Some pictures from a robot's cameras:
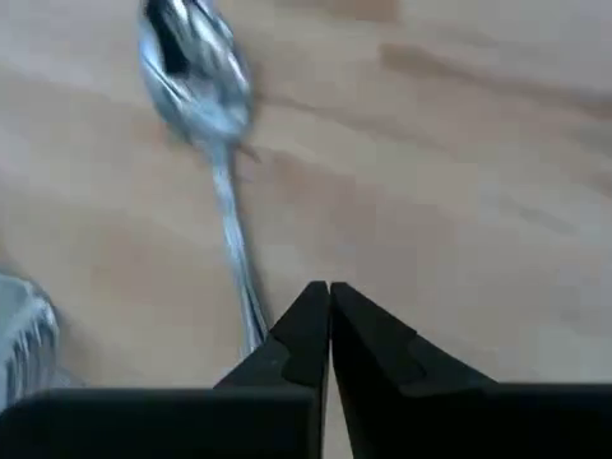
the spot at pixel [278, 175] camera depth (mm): 161
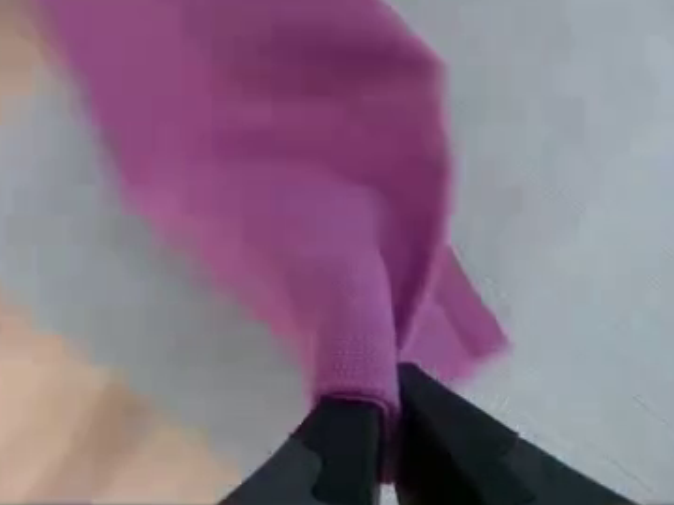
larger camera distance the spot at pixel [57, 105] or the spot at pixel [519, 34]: spot at pixel [519, 34]
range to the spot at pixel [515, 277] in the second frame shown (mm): 283
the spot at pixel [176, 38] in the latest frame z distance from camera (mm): 247
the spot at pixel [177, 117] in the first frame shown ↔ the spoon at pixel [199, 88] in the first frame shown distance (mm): 14
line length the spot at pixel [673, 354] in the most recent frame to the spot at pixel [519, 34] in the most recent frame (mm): 175
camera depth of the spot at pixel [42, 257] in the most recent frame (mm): 237
